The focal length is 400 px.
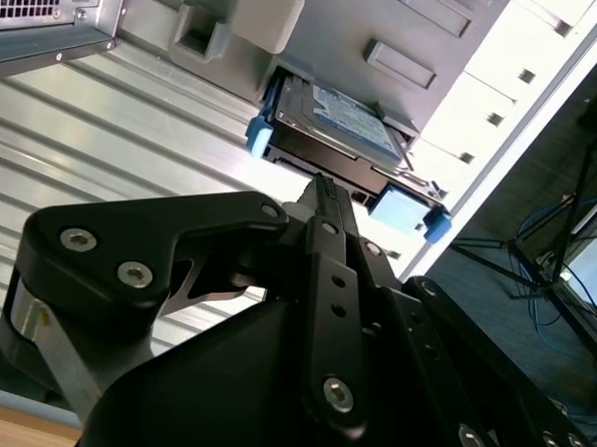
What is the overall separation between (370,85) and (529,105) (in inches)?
5.48

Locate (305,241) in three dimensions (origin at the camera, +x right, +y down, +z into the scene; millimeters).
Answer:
(2, 5, 114)

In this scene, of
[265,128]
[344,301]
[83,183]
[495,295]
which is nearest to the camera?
[344,301]

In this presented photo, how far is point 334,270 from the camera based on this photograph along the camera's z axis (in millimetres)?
98

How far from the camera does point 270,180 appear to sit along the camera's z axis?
37.6cm

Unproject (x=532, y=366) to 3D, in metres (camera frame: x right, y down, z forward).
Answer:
(0.967, 0.592, 1.624)

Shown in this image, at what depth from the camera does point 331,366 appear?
0.069 m

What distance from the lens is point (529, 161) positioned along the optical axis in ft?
3.957

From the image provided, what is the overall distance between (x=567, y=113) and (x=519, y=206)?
30.6 centimetres

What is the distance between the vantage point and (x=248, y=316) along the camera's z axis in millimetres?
81

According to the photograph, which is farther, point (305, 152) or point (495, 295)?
point (495, 295)

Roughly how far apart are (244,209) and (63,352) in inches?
2.12

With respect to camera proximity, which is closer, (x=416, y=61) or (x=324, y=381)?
(x=324, y=381)

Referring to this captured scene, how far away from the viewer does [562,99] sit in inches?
13.08

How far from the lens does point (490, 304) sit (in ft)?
4.836

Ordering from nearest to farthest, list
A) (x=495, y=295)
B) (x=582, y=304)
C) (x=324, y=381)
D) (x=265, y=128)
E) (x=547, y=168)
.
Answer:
1. (x=324, y=381)
2. (x=265, y=128)
3. (x=582, y=304)
4. (x=547, y=168)
5. (x=495, y=295)

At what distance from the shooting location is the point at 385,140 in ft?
0.844

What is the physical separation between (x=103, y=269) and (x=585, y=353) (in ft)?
6.546

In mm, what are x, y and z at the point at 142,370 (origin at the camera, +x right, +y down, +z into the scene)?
(-24, 23, 61)

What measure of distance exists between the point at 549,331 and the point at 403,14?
1.631m

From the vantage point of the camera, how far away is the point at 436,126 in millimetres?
346

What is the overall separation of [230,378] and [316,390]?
1.5 cm

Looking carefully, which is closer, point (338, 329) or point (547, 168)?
point (338, 329)
